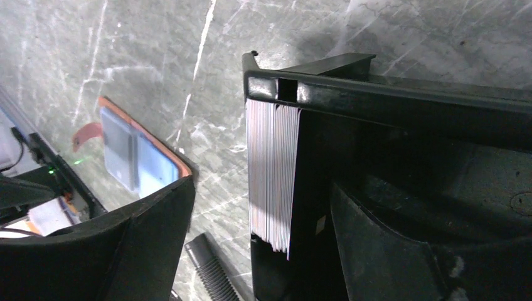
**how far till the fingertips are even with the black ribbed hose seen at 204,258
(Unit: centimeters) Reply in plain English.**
In the gripper's forward direction, the gap from the tips to the black ribbed hose seen at 204,258 measures 1.3 centimeters.

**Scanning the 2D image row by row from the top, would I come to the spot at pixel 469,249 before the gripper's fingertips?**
No.

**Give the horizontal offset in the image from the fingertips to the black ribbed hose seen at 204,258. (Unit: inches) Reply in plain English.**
The off-center distance of the black ribbed hose seen at 204,258 from the gripper centerline is 2.5 inches to the left.

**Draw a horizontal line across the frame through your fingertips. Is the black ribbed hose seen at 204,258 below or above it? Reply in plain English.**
In the frame, the black ribbed hose seen at 204,258 is below the fingertips.

